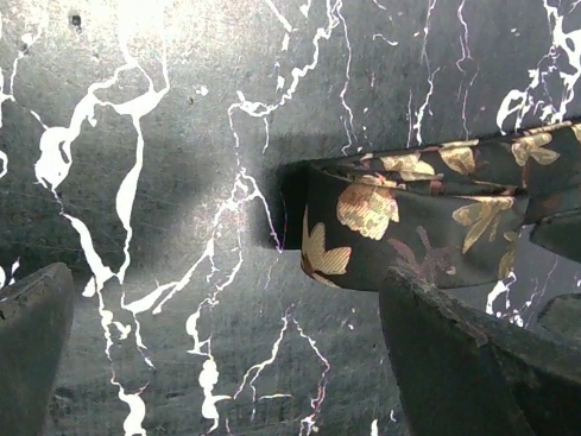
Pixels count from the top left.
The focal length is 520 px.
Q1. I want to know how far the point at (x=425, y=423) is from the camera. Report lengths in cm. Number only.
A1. 11.8

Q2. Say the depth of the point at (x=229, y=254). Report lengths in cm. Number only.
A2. 20.7

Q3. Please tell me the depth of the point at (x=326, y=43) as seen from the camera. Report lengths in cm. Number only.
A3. 20.6

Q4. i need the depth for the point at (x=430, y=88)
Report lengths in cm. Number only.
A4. 23.9

